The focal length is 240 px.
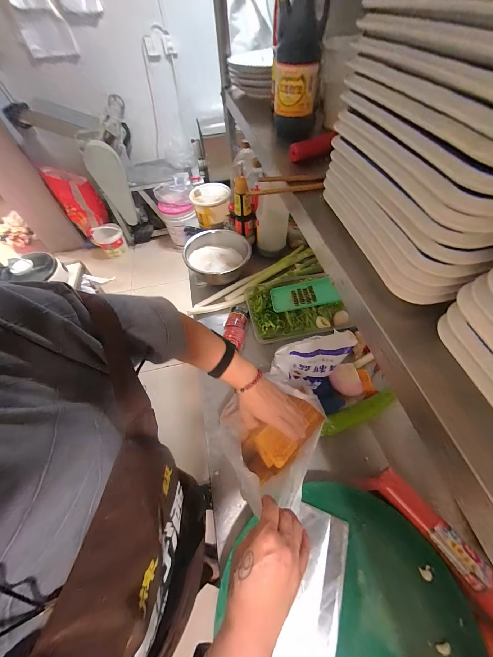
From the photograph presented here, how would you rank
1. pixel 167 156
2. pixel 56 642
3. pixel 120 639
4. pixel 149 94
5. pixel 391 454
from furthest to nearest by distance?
1. pixel 167 156
2. pixel 149 94
3. pixel 391 454
4. pixel 120 639
5. pixel 56 642

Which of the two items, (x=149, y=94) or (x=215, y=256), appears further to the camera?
(x=149, y=94)

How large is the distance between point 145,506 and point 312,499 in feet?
1.180

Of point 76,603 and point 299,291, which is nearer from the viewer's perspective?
point 76,603

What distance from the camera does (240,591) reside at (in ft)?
0.820

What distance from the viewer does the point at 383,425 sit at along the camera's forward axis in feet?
1.908

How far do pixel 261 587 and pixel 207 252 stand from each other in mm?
867

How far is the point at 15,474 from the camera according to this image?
0.170 meters

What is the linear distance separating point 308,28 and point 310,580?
41.04 inches

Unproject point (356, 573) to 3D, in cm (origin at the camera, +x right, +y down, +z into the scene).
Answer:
(19.2, 43.0, 42.0)

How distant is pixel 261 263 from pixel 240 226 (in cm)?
16.3

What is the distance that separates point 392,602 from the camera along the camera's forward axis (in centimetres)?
39.6

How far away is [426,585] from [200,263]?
0.917 m

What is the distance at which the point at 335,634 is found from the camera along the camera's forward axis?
37.6cm

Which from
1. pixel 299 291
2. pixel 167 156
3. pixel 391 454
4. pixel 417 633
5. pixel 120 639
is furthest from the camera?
pixel 167 156

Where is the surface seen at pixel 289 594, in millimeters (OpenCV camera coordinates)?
(46, 287, 258)

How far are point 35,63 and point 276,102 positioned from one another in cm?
228.8

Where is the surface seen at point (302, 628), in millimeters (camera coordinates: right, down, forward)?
(89, 480, 383)

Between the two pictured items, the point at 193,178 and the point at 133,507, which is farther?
the point at 193,178

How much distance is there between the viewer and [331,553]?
0.433 m

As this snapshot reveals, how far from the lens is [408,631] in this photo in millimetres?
378

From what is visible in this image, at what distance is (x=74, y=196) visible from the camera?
2.014 metres

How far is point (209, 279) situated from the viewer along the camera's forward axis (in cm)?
88.8
